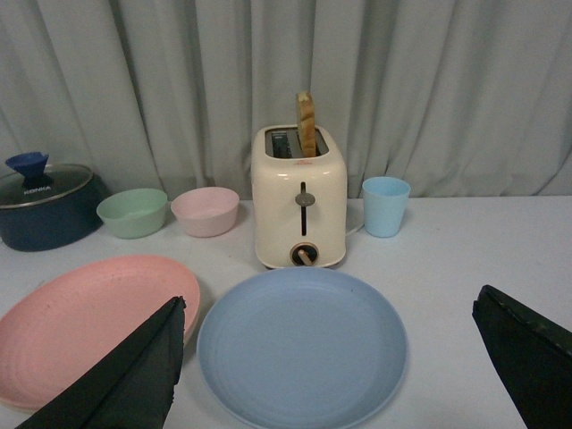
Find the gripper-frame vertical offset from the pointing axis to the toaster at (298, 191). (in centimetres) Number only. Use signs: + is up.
-12.6

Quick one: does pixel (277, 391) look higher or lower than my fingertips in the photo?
lower

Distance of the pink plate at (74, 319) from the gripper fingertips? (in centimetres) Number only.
44.9

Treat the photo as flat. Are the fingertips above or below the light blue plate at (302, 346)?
above

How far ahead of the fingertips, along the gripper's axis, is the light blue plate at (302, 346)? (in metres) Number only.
0.201

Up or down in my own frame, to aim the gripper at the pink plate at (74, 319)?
down

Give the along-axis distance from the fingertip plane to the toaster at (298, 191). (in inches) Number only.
13.0

